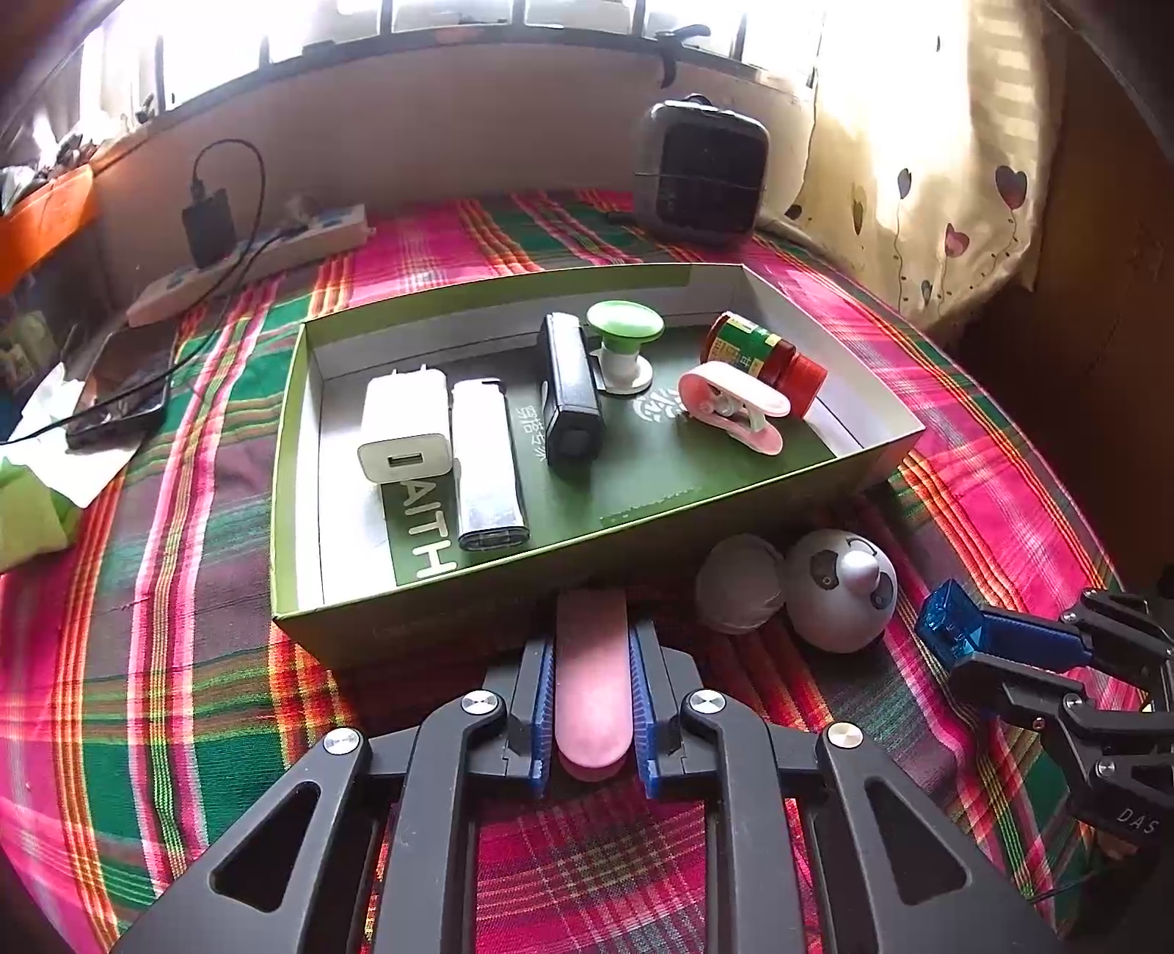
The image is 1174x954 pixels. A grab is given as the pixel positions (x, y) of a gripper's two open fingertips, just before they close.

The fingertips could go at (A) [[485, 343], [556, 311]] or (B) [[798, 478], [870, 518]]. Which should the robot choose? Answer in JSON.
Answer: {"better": "B", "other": "finger_hits_object"}

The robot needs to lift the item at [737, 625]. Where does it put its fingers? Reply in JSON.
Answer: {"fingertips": [[257, 470], [366, 437]]}

